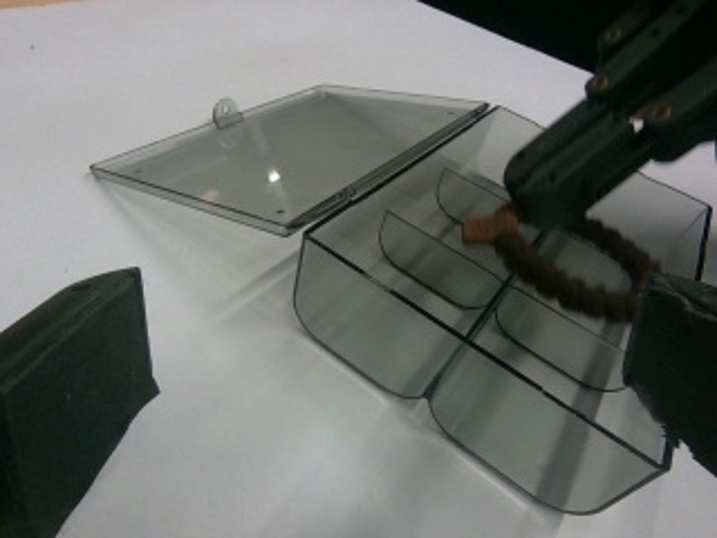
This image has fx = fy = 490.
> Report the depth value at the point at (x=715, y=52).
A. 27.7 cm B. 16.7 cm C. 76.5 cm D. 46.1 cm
B.
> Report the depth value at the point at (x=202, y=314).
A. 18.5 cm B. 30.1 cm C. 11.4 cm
A.
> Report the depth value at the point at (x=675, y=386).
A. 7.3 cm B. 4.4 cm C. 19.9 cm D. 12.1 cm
A.
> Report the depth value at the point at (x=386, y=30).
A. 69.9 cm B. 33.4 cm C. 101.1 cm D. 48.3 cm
D.
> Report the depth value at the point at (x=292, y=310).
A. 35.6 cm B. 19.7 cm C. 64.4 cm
B.
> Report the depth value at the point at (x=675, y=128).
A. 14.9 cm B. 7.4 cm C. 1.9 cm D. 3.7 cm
A.
